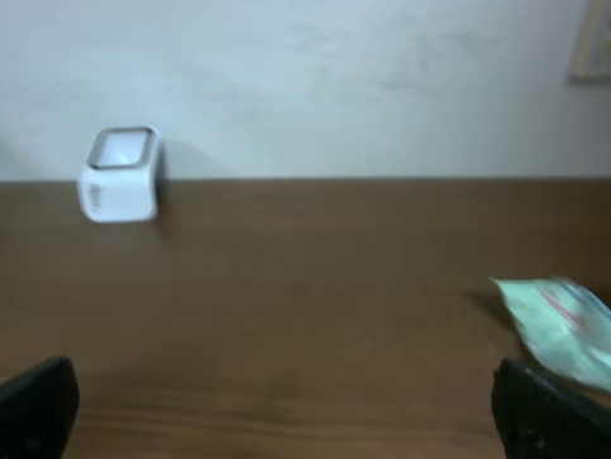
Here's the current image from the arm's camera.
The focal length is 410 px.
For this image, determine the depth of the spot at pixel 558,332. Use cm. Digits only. 30.0
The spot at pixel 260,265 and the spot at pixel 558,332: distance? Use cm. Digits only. 26.4
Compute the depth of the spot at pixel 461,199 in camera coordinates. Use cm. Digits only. 56.8
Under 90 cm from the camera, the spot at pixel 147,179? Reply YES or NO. YES
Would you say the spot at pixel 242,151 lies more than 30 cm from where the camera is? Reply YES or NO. YES
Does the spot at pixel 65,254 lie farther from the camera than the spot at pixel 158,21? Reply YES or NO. NO
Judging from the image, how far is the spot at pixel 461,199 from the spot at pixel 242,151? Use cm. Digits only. 31.6
